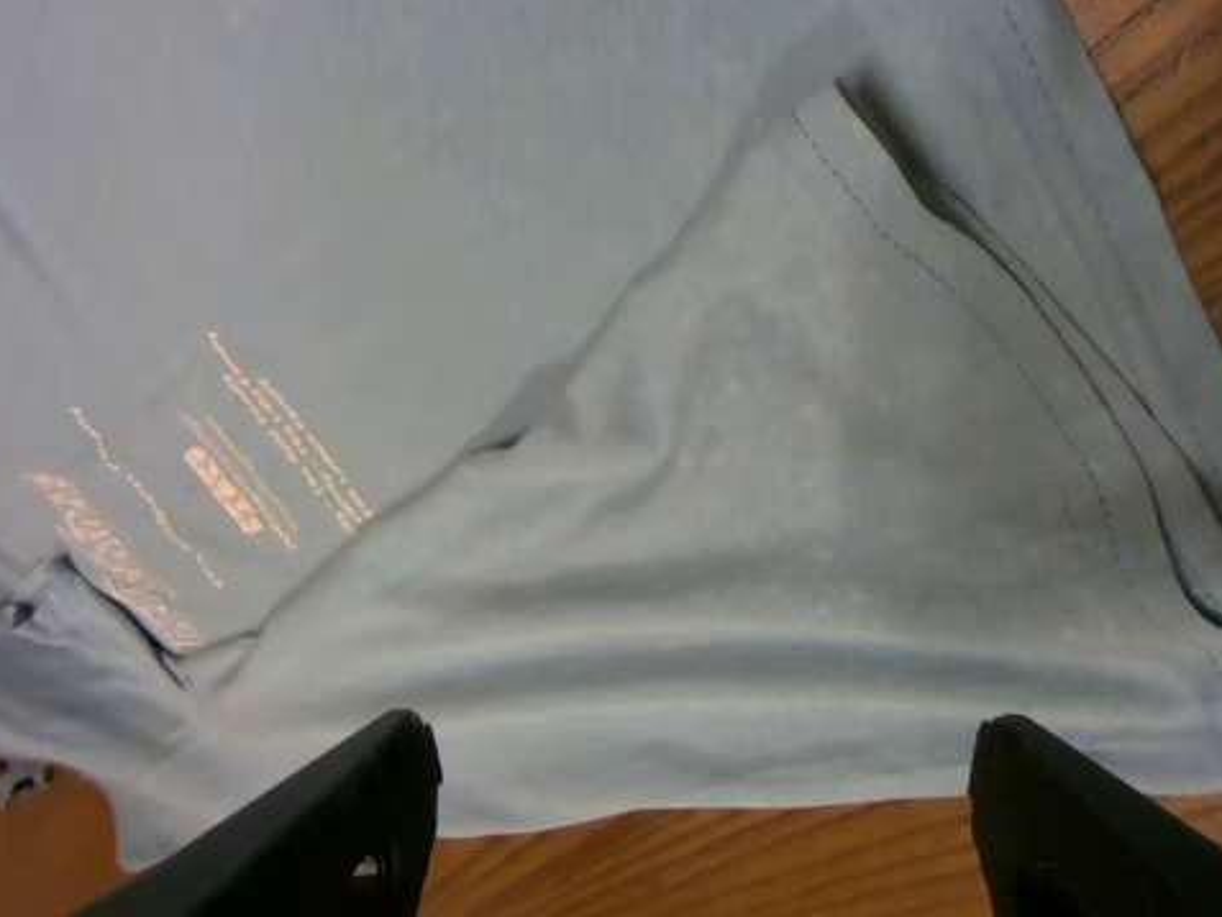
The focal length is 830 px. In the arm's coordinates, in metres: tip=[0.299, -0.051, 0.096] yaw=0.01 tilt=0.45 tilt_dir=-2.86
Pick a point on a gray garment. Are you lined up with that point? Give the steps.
Gray garment: pixel (839, 536)
Spot straight below the gripper: (912, 388)
Error right in the picture ≈ -0.012 m
Error up in the picture ≈ -0.044 m
Picture right, in the arm's axes = (cos(yaw), sin(yaw)) = (cos(0.01), sin(0.01)) = (1.000, 0.010)
Picture up, in the arm's axes = (-sin(yaw), cos(yaw)) = (-0.010, 1.000)
Move = error right × picture right + error up × picture up = -0.012 × (1.000, 0.010) + (-0.044) × (-0.010, 1.000) = (-0.012, -0.044) m
Target = tip + move = (0.299, -0.051) + (-0.012, -0.044) = (0.287, -0.095) m
Length of the move = √((-0.012)² + (-0.044)²) = 0.046 m
Lined up (within 0.02 m)? 0.046 ≥ 0.02, so no
